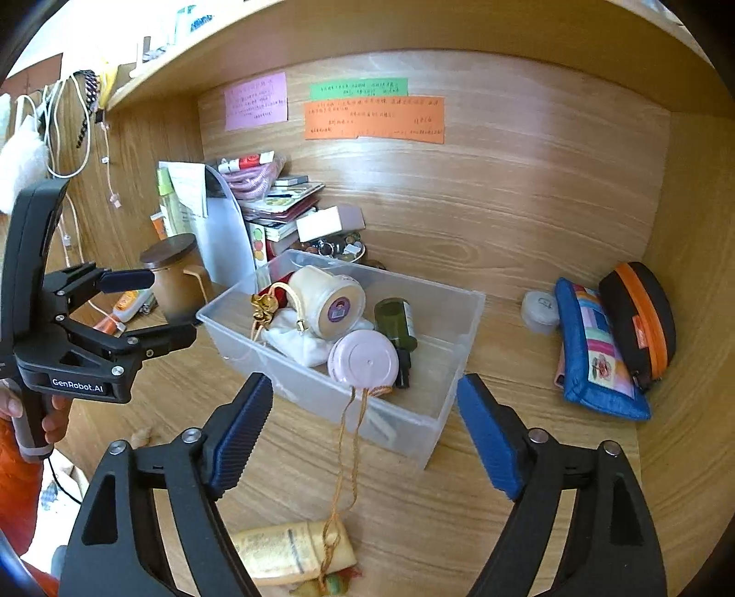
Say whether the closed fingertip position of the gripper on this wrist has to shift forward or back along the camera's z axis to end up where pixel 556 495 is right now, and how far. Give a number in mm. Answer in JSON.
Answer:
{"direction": "back", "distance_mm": 83}

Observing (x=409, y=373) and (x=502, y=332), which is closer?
(x=409, y=373)

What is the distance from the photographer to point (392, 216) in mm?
404

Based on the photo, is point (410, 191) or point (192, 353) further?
point (410, 191)

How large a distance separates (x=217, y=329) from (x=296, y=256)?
161mm

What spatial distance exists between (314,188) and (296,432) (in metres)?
0.336

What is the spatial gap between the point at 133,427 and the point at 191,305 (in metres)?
0.185

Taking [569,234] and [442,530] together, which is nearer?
[442,530]

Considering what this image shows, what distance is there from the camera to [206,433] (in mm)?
71

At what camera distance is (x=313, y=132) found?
0.370m

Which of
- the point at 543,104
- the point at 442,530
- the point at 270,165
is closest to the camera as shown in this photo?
the point at 442,530

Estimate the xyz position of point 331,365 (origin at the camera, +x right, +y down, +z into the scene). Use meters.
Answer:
(-0.028, 0.053, 0.249)

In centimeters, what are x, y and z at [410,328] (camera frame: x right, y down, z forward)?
(4.9, 2.4, 28.8)

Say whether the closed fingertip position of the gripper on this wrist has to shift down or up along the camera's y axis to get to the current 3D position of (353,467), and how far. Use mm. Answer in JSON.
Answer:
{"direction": "down", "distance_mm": 101}

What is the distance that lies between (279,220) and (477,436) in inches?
13.95

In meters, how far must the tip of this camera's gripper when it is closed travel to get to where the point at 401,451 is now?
0.125

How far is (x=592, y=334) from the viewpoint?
0.758 ft

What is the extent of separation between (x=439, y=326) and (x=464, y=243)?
13.8 cm

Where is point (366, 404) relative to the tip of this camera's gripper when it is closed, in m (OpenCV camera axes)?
(0.001, 0.031, 0.056)

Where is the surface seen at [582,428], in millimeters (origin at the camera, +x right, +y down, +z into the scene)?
(233, 130, 213)

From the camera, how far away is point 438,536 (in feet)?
0.519

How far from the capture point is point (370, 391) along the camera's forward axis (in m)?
0.239

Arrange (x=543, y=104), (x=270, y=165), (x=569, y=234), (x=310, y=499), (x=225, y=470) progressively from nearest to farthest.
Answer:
(x=225, y=470)
(x=310, y=499)
(x=543, y=104)
(x=569, y=234)
(x=270, y=165)

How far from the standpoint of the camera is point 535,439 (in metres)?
0.068

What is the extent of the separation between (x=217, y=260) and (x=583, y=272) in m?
0.570

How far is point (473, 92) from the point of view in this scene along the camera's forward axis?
10.06 inches

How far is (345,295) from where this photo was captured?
11.13 inches
